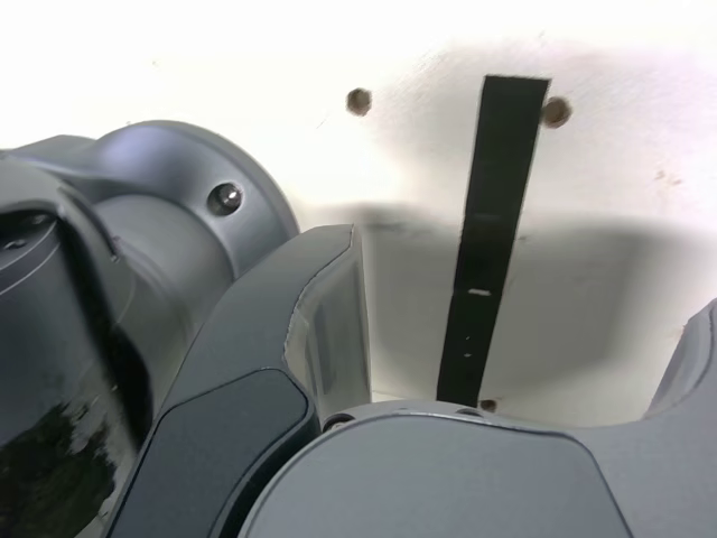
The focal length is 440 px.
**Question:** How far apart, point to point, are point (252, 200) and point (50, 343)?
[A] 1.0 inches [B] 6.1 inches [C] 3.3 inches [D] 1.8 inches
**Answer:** [C] 3.3 inches

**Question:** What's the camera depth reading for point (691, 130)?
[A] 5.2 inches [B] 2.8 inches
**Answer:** [A] 5.2 inches

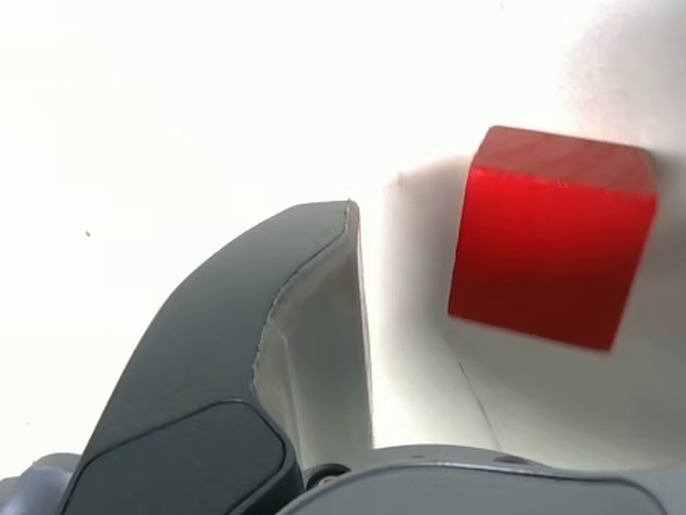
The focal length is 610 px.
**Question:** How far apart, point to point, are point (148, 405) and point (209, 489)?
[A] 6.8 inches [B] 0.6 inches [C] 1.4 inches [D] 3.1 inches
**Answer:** [B] 0.6 inches

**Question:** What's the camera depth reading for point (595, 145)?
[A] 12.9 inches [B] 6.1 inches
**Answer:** [B] 6.1 inches

